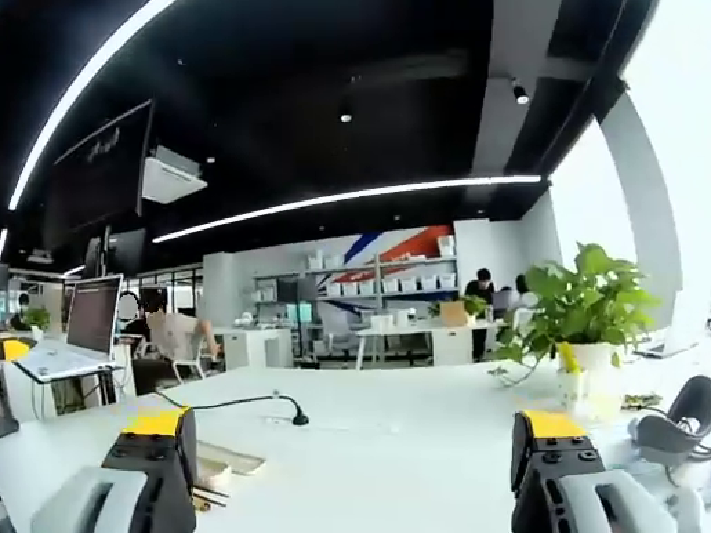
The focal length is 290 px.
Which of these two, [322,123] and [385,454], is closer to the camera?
[385,454]

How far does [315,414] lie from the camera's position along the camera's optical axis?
2.014 feet

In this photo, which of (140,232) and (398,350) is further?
(398,350)

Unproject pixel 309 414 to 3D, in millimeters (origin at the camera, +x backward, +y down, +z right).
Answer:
(-609, 343, -106)

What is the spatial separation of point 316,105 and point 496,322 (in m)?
2.80

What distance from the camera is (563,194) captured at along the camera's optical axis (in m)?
3.10

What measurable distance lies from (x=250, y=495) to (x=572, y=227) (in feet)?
13.41

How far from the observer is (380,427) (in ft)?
1.71

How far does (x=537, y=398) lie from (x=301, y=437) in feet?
1.78

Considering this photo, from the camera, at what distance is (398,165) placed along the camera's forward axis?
3.75 meters

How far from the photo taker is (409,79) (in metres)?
2.21

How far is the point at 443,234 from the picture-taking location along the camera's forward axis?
5.31 m

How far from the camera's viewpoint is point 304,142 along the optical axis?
313.8 cm

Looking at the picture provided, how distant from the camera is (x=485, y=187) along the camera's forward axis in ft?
13.84

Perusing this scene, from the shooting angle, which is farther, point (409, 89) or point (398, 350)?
point (398, 350)

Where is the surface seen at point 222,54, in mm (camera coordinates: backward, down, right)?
(-1723, -1742, -1061)

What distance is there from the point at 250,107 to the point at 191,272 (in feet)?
14.37
